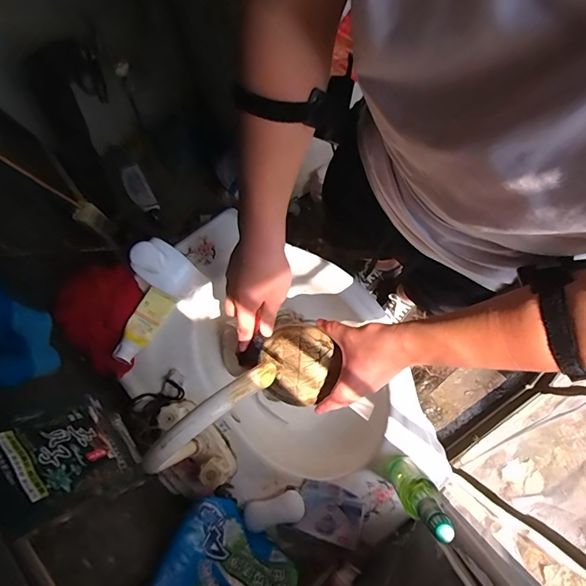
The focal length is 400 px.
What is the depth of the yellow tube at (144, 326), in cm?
62.8
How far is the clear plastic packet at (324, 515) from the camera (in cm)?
58.9
